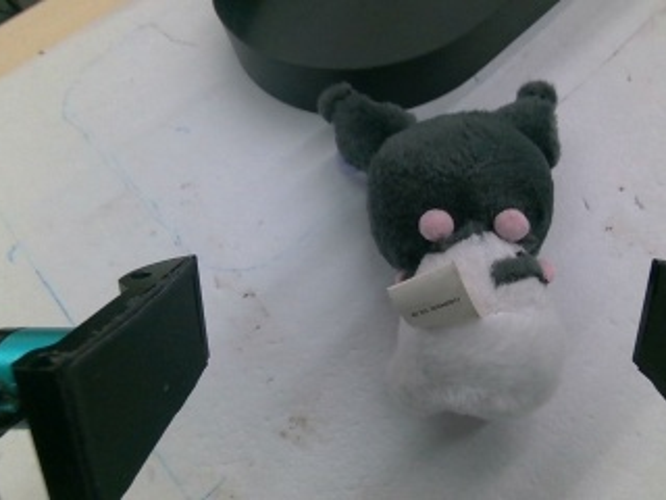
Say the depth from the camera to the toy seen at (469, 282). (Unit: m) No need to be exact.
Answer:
0.12m
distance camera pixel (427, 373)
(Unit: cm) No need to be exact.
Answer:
12cm
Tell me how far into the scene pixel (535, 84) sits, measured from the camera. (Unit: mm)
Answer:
175mm
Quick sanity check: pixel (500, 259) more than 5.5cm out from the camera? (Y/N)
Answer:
Y
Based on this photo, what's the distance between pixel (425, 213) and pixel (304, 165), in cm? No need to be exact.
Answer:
9cm
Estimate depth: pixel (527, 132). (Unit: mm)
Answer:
156mm
